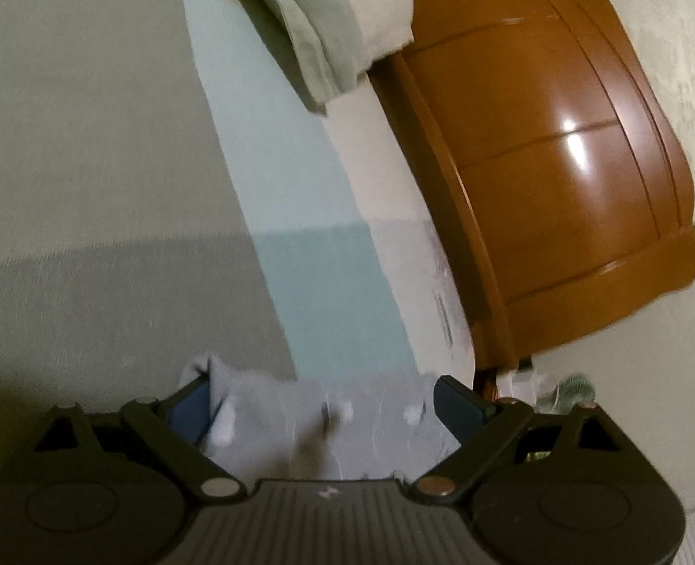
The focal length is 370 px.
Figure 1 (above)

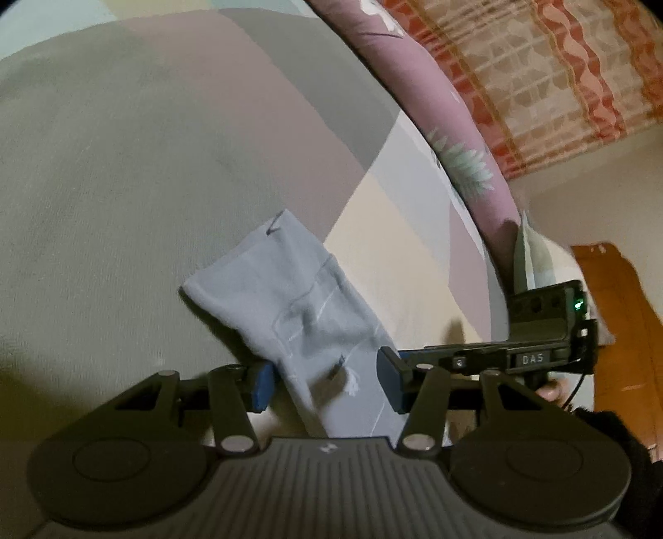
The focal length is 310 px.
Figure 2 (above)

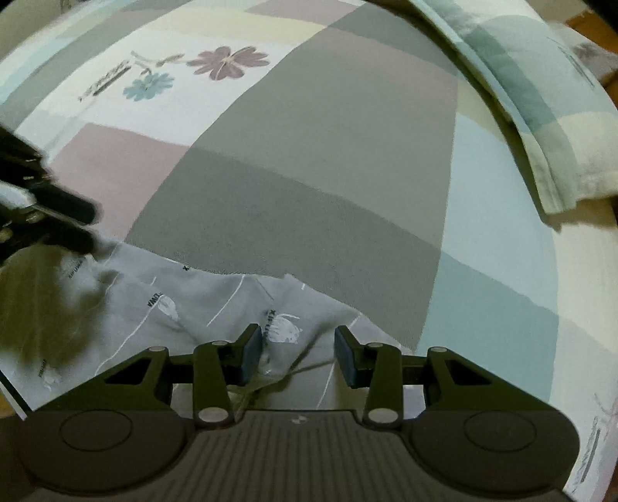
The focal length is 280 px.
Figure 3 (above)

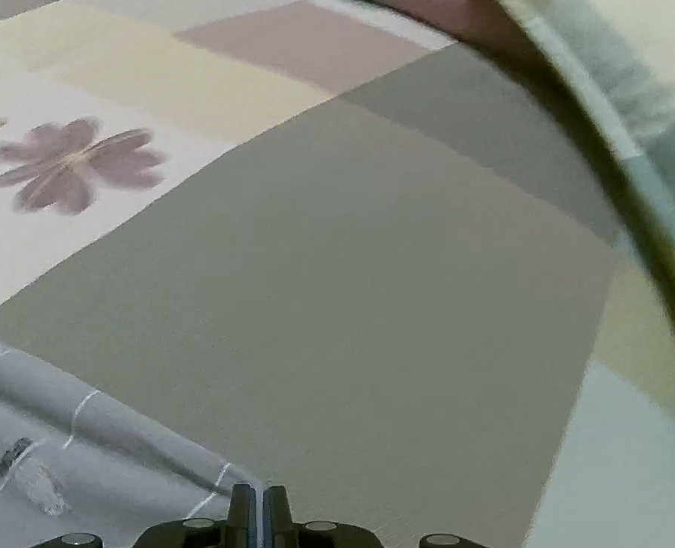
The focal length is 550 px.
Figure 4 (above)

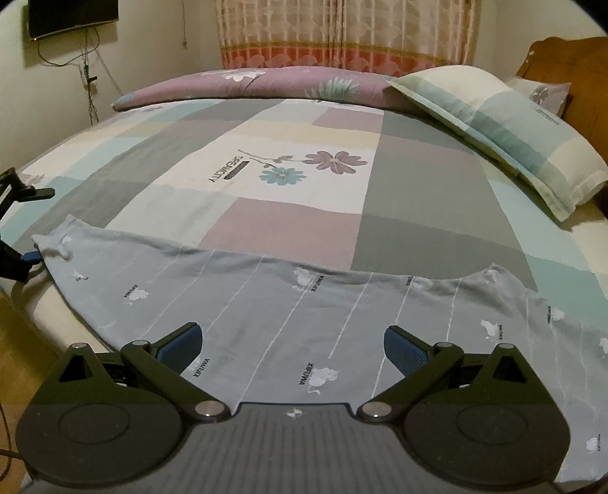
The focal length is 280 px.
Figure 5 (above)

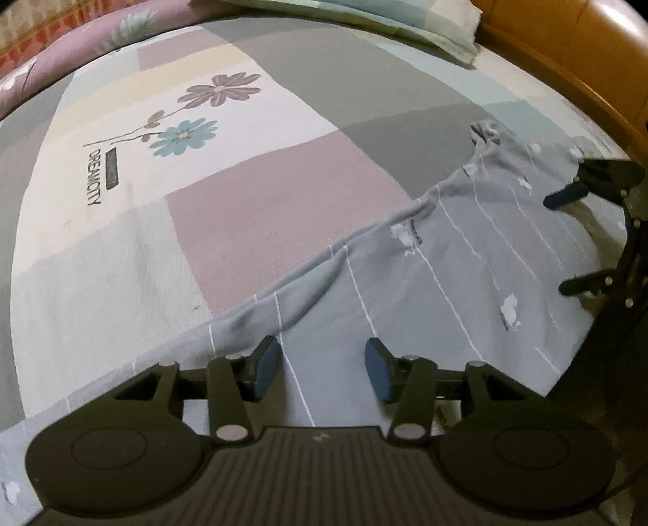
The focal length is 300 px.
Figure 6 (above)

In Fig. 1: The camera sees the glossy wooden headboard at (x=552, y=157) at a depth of 0.571 m.
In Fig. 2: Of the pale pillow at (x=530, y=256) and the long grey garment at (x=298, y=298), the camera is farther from the pale pillow.
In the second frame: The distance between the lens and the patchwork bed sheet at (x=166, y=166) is 0.127 m.
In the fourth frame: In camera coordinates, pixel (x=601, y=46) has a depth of 0.450 m.
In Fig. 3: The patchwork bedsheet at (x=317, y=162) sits 0.244 m from the camera.
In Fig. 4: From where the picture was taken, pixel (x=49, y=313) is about 0.218 m away.
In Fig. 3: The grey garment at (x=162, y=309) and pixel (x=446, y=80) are 0.486 m apart.
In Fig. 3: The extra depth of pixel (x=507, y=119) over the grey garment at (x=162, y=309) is 0.131 m.
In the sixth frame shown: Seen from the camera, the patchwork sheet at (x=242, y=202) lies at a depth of 0.216 m.
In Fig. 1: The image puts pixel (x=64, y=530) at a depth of 0.035 m.
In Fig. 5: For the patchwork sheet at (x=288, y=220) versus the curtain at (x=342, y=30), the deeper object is the curtain.
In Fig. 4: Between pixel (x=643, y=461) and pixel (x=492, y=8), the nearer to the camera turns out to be pixel (x=643, y=461).
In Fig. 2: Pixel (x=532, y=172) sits 1.816 m from the camera.
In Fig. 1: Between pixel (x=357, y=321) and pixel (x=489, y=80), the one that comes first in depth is pixel (x=357, y=321).
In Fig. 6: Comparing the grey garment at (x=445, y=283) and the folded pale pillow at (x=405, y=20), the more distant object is the folded pale pillow.
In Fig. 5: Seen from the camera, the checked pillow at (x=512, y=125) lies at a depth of 0.440 m.
